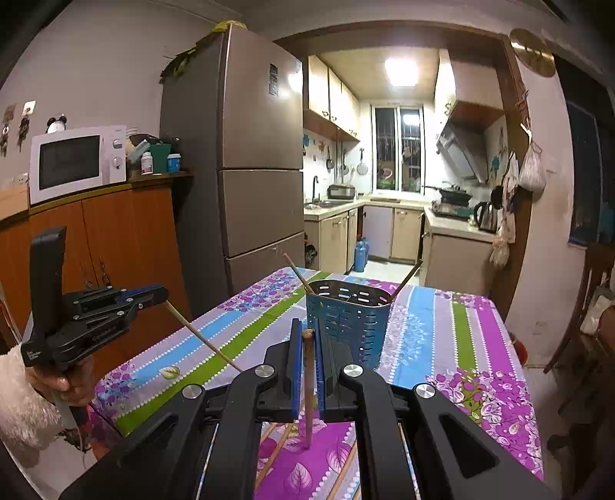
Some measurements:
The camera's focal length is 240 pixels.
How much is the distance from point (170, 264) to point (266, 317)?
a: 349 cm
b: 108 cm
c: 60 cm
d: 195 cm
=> c
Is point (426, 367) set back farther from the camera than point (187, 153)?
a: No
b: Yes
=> a
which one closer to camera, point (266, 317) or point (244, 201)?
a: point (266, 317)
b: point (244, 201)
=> a
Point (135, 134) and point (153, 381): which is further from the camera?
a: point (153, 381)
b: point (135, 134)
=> b
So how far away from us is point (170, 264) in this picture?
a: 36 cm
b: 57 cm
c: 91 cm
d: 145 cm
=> c
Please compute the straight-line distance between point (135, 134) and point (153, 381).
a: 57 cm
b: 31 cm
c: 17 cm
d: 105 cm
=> d
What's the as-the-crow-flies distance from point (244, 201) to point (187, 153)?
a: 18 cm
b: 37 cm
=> b
